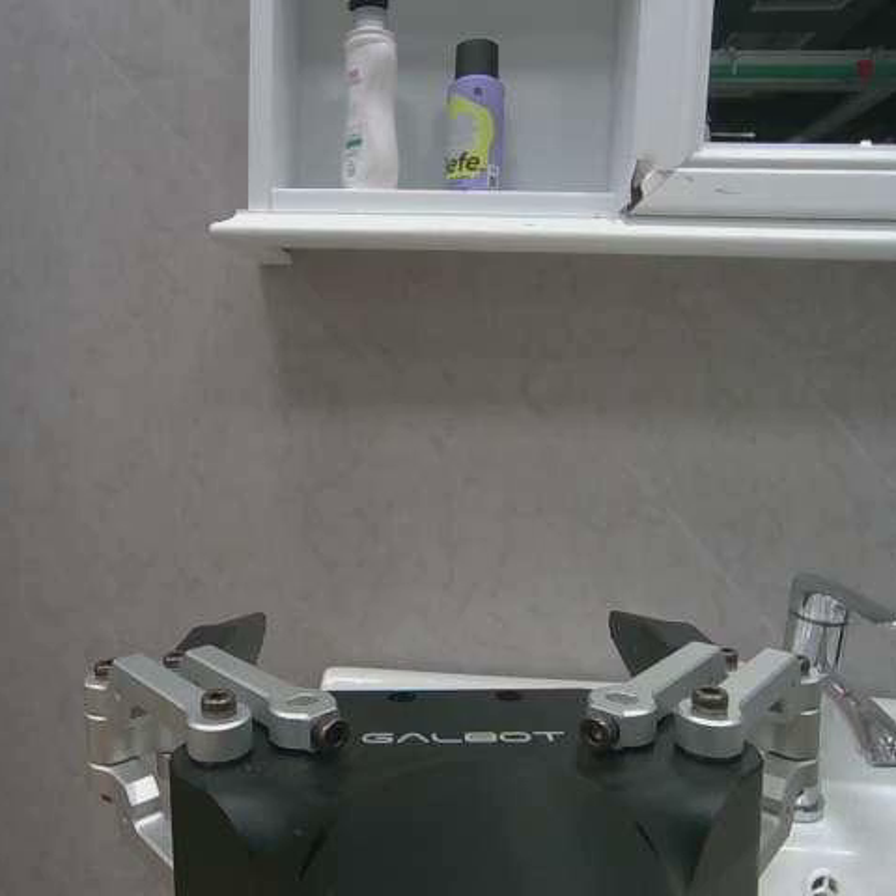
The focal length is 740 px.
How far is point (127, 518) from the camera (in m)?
0.67
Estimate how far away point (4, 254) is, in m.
0.65
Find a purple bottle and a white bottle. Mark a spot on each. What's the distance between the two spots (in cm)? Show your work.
Purple bottle: pixel (471, 118), depth ~ 54.5 cm
White bottle: pixel (370, 92), depth ~ 54.1 cm
Gap in the image plane ~ 7.7 cm
Depth gap = 54.5 - 54.1 = 0.4 cm
Straight-line distance = sqrt(gap in the image plane**2 + depth gap**2) = sqrt(7.7**2 + 0.4**2) = 7.7 cm
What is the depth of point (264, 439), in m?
0.65
